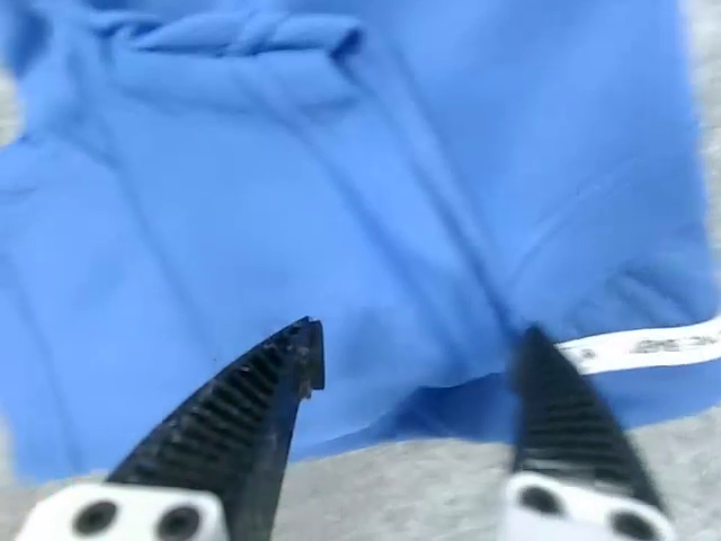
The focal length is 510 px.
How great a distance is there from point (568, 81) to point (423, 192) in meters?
0.046

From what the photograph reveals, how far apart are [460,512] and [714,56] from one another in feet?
0.579

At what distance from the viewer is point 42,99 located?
0.434 feet

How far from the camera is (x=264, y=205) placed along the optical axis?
145 mm

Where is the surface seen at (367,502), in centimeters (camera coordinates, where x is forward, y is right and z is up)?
(20.0, 0.5, -9.3)

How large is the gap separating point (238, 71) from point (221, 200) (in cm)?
3.5

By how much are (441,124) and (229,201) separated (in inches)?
2.43

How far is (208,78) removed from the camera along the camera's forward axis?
128 mm

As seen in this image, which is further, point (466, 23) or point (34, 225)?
point (34, 225)

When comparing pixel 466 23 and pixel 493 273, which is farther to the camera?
pixel 493 273

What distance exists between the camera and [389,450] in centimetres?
18.8

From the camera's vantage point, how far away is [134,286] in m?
0.155

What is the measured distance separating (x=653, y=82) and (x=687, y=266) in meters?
0.052

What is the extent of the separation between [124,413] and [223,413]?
95 mm

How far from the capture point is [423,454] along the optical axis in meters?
0.190

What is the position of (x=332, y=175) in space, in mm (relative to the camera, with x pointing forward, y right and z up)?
(139, -6, 24)

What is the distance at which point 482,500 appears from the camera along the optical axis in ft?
0.664

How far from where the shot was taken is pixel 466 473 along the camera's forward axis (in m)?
0.195

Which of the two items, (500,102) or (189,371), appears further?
(189,371)

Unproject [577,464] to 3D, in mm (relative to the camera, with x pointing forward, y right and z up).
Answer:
(81, 35, -32)

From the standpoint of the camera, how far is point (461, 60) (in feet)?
0.419
